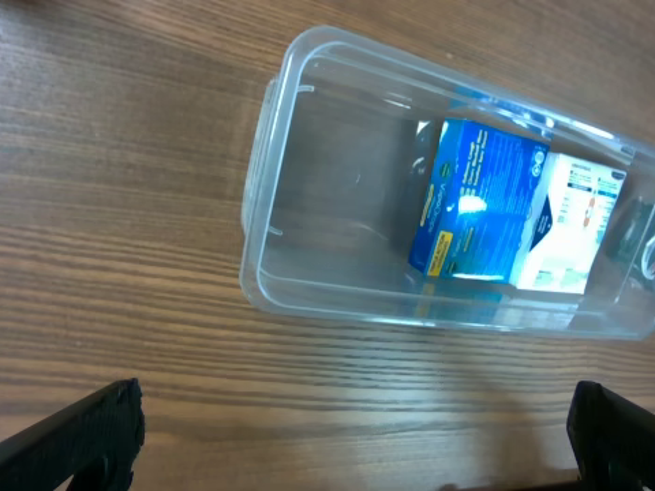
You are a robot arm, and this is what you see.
Tell me the distance from the viewpoint to pixel (x=370, y=390). (in mm)
Looks like 371 mm.
What distance separates pixel (x=354, y=416) from the camera (mm)?
The camera is 374 mm from pixel (x=354, y=416).
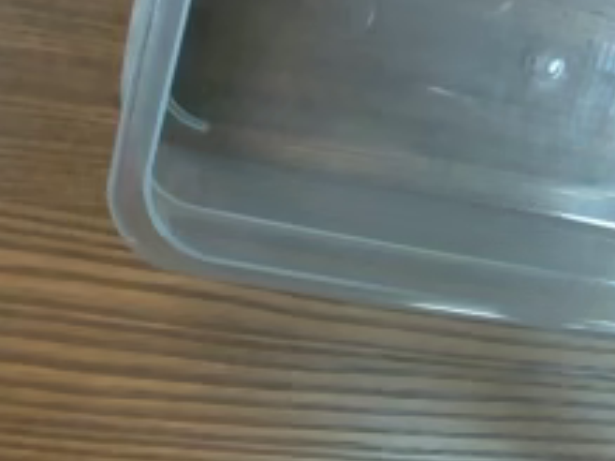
Tell me the distance from the viewpoint to pixel (x=439, y=54). (in mm)
Looks like 315 mm.
What distance separates pixel (x=349, y=257) from the camera (mm)?
The camera is 331 mm from pixel (x=349, y=257).
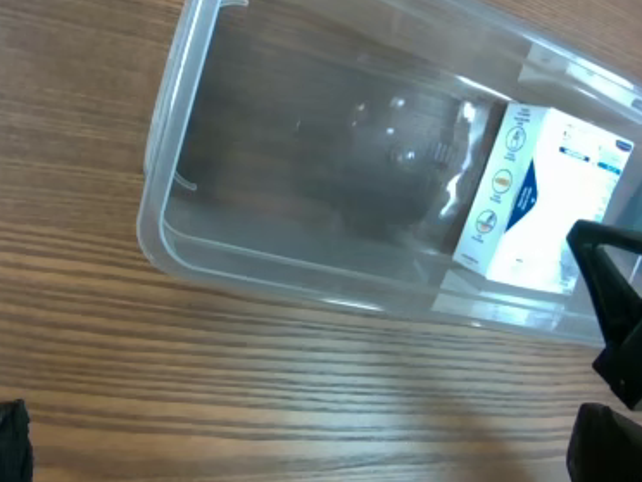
Tell me the distance from the viewpoint to pixel (x=349, y=432). (in mm)
Looks like 390 mm.
What distance separates pixel (x=76, y=272) from the camera (mm)?
The camera is 285 mm from pixel (x=76, y=272).
